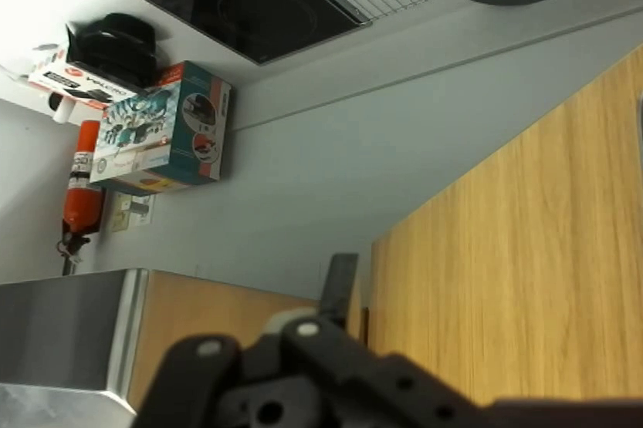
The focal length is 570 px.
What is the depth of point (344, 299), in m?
0.129
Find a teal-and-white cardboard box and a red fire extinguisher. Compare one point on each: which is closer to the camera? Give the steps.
Teal-and-white cardboard box: at (160, 134), depth ≈ 119.1 cm
Red fire extinguisher: at (82, 206), depth ≈ 147.8 cm
Comparison: 119.1 < 147.8
Answer: teal-and-white cardboard box
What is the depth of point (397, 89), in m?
1.084
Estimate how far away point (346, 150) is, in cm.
112.3
